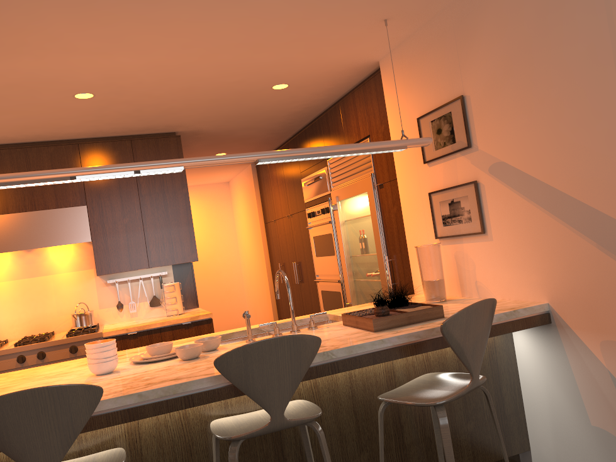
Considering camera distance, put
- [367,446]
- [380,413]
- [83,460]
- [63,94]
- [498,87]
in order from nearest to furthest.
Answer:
[83,460] < [380,413] < [367,446] < [498,87] < [63,94]

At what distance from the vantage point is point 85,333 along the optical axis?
179 inches

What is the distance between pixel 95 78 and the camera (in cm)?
350

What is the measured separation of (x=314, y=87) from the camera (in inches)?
174

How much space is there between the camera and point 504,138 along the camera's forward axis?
9.41 ft

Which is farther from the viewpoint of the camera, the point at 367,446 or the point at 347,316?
the point at 347,316

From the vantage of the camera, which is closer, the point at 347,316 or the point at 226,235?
the point at 347,316

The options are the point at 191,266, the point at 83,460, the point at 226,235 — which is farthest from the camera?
the point at 226,235

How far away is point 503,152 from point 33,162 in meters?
3.84

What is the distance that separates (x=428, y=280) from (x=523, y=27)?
4.77 feet

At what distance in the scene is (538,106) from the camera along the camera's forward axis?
262cm

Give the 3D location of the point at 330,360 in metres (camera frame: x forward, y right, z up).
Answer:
(2.35, 0.10, -0.55)

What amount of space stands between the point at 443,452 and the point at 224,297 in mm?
6657

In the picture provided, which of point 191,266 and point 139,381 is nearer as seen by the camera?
point 139,381

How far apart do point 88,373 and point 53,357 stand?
1983 mm

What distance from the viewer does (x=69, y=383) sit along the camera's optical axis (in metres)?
2.48

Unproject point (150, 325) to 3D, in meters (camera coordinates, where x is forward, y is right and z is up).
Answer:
(4.61, -1.30, -0.78)

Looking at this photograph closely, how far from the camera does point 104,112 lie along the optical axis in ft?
13.9

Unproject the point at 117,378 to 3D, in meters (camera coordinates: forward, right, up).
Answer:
(2.42, -0.82, -0.64)

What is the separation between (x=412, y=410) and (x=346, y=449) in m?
0.39

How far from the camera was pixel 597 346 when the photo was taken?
2.48m

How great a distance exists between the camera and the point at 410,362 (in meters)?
2.80

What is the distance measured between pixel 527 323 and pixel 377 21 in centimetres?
187
